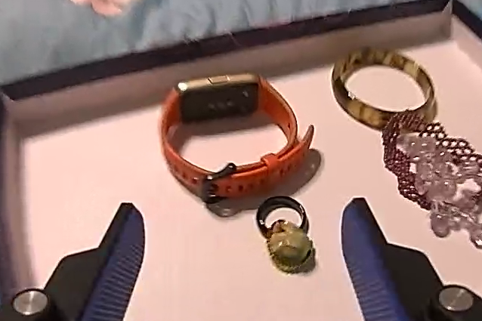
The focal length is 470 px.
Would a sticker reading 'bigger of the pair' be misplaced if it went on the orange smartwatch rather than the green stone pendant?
no
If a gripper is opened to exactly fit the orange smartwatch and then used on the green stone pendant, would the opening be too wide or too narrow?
too wide
